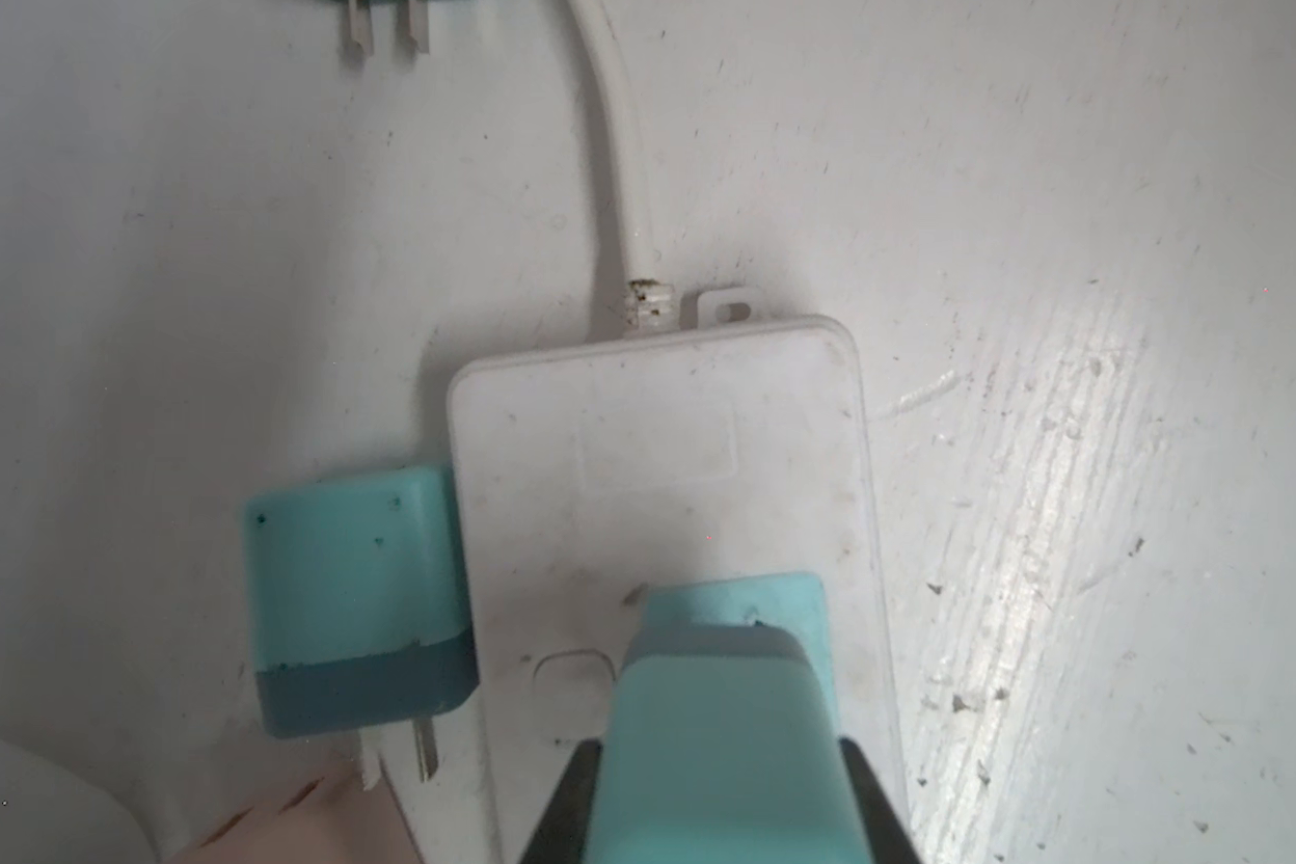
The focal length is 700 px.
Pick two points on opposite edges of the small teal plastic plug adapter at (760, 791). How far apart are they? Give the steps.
Real span ≈ 2.6 cm
Endpoints: (593, 791), (854, 791)
Span in the image = 854 - 593 = 261 px
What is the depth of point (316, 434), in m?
0.161
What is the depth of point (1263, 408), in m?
0.158
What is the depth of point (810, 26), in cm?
15.8
